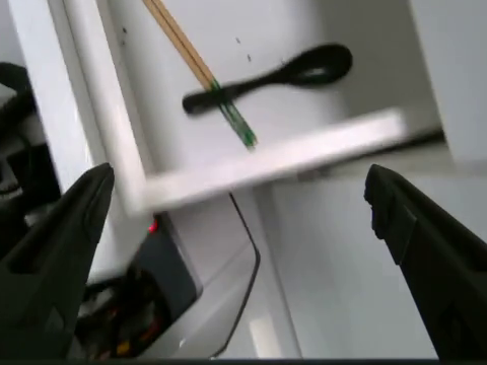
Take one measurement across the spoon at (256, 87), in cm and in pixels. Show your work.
Real span ≈ 17.4 cm
Edge pixels: (185, 111), (351, 56)
Span in the image = √((351 - 185)² + (111 - 56)²) = 175 px
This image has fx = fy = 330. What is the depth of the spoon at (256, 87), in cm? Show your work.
Depth = focal length × real span / span in the image = 330 × 17.4 / 175 = 32.8 cm
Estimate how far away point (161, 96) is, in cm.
33.6
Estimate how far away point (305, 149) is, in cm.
20.4
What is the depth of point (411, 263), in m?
0.097
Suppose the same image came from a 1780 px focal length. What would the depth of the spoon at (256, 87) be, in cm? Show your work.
Depth = focal length × real span / span in the image = 1780 × 17.4 / 175 = 177.0 cm
